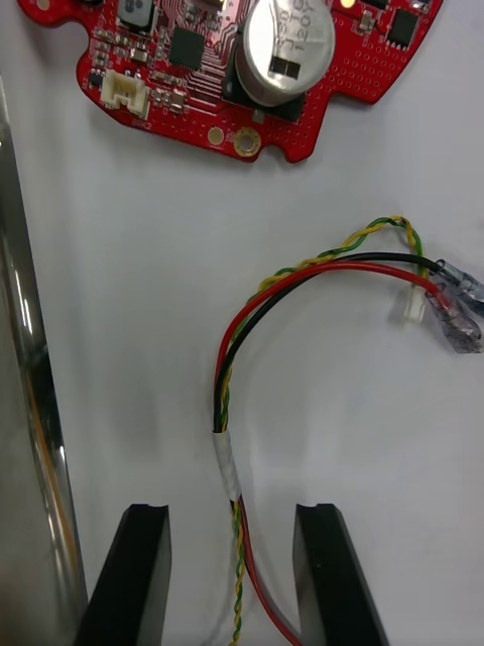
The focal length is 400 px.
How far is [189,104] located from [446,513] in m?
0.13

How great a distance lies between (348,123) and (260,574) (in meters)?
0.14

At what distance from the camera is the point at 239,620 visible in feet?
0.42

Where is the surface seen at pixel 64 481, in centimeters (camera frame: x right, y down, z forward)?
(-5.2, 4.9, 12.0)

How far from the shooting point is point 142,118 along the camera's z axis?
3.18 inches

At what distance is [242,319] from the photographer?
9.8 cm

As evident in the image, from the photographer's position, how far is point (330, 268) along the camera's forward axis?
0.304ft

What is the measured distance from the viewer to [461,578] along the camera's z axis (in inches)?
5.05

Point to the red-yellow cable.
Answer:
(303,267)

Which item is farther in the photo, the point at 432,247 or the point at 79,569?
the point at 79,569

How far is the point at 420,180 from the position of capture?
93 mm

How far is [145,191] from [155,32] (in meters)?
0.03

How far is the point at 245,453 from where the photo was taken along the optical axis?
0.12 m

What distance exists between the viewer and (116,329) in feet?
0.35

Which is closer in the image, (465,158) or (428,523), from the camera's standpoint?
(465,158)

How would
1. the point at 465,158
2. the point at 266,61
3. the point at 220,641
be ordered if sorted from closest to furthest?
the point at 266,61 → the point at 465,158 → the point at 220,641

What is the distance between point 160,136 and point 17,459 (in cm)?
9.1

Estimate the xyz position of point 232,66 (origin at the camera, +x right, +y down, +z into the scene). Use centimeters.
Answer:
(0.0, -5.1, 7.9)
